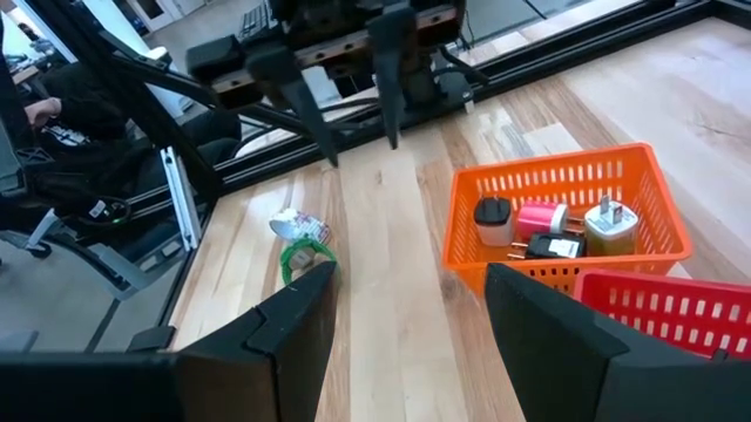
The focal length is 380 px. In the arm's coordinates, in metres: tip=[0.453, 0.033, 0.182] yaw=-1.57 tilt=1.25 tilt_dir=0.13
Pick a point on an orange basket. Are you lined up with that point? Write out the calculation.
Orange basket: pixel (563, 223)
Going straight down, the gripper lands: below the picture
Error right in the picture ≈ 0.086 m
Error up in the picture ≈ 0.155 m
Picture right, in the arm's axes = (cos(yaw), sin(yaw)) = (cos(-1.57), sin(-1.57)) = (0.001, -1.000)
Picture up, in the arm's axes = (-sin(yaw), cos(yaw)) = (1.000, 0.001)
Move = error right * picture right + error up * picture up = 0.086 * (0.001, -1.000) + 0.155 * (1.000, 0.001) = (0.155, -0.086) m
New position = tip + move = (0.453, 0.033) + (0.155, -0.086) = (0.608, -0.053) m
Length of the move = sqrt(0.155^2 + (-0.086)^2) = 0.177 m
Lined up (within 0.02 m)? 0.177 >= 0.02, so no
